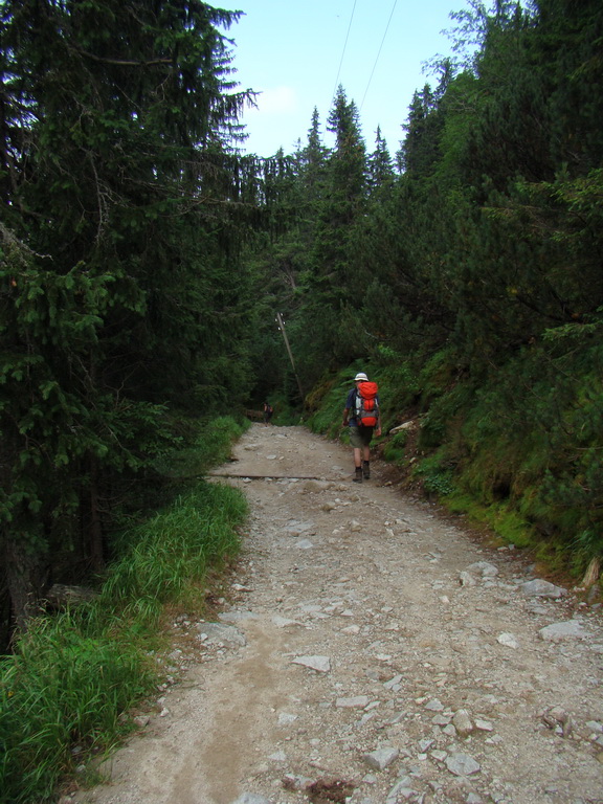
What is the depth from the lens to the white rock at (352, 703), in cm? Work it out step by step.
Edge pixels: (335, 702), (368, 702)
Real span across the line of sight ≈ 22.3 cm
Span in the image = 368 - 335 = 33 px
Focal length ≈ 480 px
Depth = focal length * real span / span in the image = 480 * 22.3 / 33 = 324.4 cm
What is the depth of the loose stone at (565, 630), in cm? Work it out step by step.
Edge pixels: (538, 634), (584, 629)
Real span across the line of sight ≈ 36.4 cm
Span in the image = sqrt((584 - 538)^2 + (634 - 629)^2) = 46 px
Depth = focal length * real span / span in the image = 480 * 36.4 / 46 = 379.8 cm
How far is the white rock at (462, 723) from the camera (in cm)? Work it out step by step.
Edge pixels: (457, 710), (468, 735)
Real span across the line of sight ≈ 16.3 cm
Span in the image = sqrt((468 - 457)^2 + (735 - 710)^2) = 27 px
Depth = focal length * real span / span in the image = 480 * 16.3 / 27 = 289.8 cm
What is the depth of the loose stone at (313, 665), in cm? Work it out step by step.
Edge pixels: (292, 661), (330, 665)
Real span across the line of sight ≈ 30.0 cm
Span in the image = sqrt((330 - 292)^2 + (665 - 661)^2) = 38 px
Depth = focal length * real span / span in the image = 480 * 30.0 / 38 = 378.9 cm
